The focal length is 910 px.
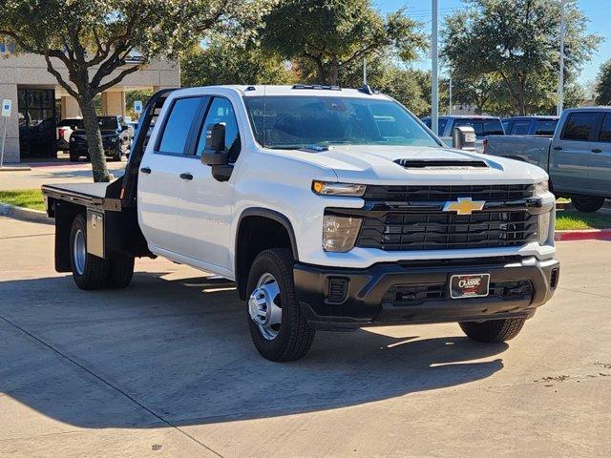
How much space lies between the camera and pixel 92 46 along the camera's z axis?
22250mm

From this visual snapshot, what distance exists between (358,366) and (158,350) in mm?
1600

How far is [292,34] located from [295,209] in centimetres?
2516

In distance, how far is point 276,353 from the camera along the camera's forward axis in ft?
21.3

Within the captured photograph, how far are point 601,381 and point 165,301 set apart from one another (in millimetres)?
4519

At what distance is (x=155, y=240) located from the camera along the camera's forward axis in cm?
848

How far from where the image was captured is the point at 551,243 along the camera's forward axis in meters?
6.72

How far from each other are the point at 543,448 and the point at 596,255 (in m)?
8.25

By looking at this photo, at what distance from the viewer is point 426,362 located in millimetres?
6758

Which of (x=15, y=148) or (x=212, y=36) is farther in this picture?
(x=15, y=148)

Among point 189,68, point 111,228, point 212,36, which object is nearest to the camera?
point 111,228

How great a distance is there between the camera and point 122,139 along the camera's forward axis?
37.7m

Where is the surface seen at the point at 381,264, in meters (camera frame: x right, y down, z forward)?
(0.49, 0.23, 5.93)

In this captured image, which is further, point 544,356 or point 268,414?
point 544,356

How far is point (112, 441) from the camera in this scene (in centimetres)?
502

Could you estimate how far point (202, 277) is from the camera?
10.6 m

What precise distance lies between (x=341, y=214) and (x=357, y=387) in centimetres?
116

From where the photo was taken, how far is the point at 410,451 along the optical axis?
15.9 ft

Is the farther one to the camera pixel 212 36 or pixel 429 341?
pixel 212 36

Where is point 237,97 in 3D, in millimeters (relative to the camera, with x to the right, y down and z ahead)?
(-555, -1067, 7398)

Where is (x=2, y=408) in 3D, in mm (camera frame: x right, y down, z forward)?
(-1871, 1111, 5621)

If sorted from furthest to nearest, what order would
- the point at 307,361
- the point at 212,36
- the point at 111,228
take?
the point at 212,36 > the point at 111,228 > the point at 307,361

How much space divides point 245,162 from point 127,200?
7.47ft
